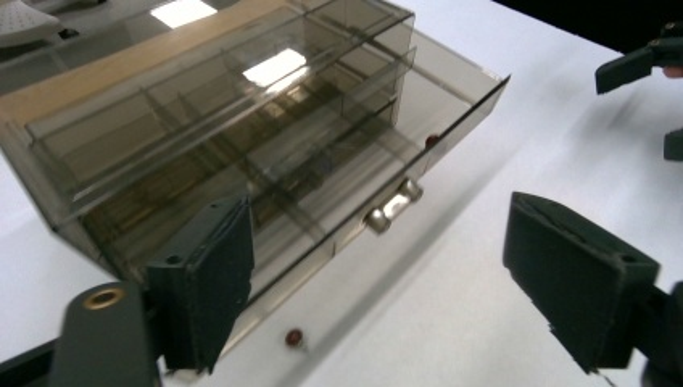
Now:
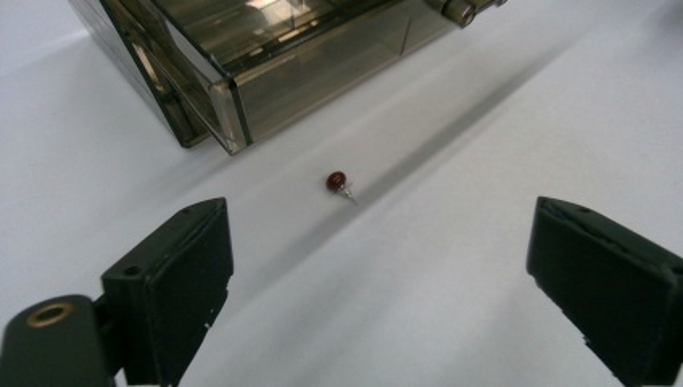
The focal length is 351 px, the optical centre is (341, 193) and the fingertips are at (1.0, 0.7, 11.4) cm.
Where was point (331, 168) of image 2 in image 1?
[290, 321]
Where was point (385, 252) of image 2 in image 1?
out of view
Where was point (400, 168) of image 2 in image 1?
[352, 315]
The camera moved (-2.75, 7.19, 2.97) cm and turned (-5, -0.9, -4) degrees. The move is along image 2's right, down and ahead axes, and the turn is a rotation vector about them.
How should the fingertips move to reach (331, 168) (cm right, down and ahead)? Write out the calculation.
In image 1: (290, 321)
Lens distortion: small
Corrected for the turn = (290, 321) rotated by (5, 0.9, 4) degrees = (289, 284)
Disparity in y = 284 - 168 = 116 px
Pixels from centre = 284 - 193 = 91 px
Depth = (focal length * move down - pixels from centre * move ahead) / disparity = (351 * 7.19 - 91 * 2.97) / 116 = (2523.69 - 270.27) / 116 = 2253.42 / 116 = 19.4 cm
Right of the camera = (x - centre x) * depth / focal length = (331 - 341) * 19.4 / 351 = -0.6 cm
Down from the camera = (y - centre y) * depth / focal length = (168 - 193) * 19.4 / 351 = -1.4 cm
Offset = (right, down, depth) - fingertips = (-0.6, -1.4, 19.4) - (1.0, 0.7, 11.4) = (-1.6, -2.1, 8.0) cm
Would the fingertips close on that exact spot? no
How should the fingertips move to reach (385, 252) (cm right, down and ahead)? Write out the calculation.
In image 1: out of view, so can't triangulate
Estimated depth ~ 17.2 cm
Right of the camera = (x - centre x) * depth / focal length = (385 - 341) * 17.2 / 351 = 2.2 cm
Down from the camera = (y - centre y) * depth / focal length = (252 - 193) * 17.2 / 351 = 2.9 cm
Offset = (right, down, depth) - fingertips = (2.2, 2.9, 17.2) - (1.0, 0.7, 11.4) = (1.2, 2.2, 5.8) cm
Would the fingertips close on that exact spot? no
